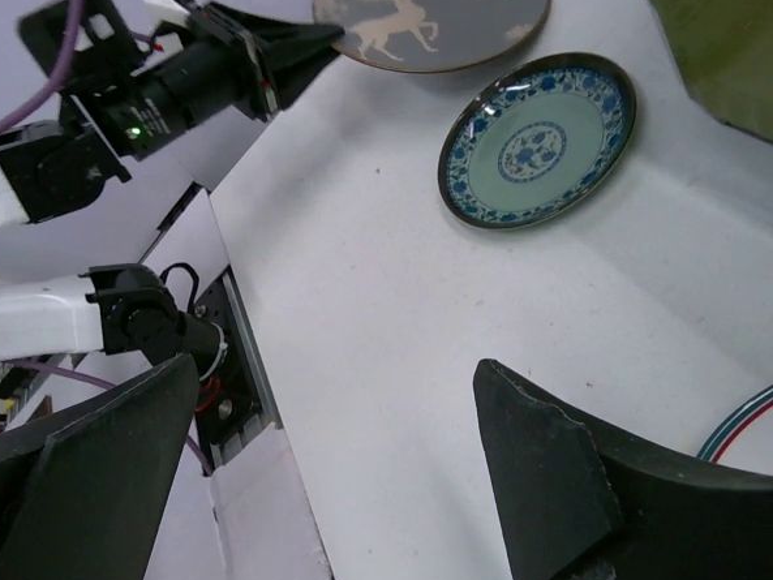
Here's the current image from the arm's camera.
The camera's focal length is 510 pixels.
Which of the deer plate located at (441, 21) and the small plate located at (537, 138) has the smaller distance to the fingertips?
the small plate
